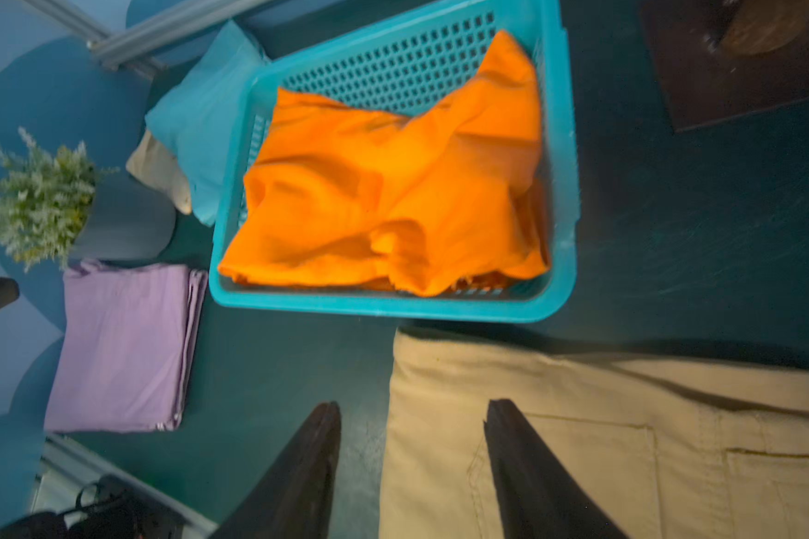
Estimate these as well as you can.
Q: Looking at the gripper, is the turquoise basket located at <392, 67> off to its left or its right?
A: left
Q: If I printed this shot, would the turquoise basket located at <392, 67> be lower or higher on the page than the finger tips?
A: higher
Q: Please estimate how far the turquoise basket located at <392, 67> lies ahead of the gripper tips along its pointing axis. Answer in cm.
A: 32.3
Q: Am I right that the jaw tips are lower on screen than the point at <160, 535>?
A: no
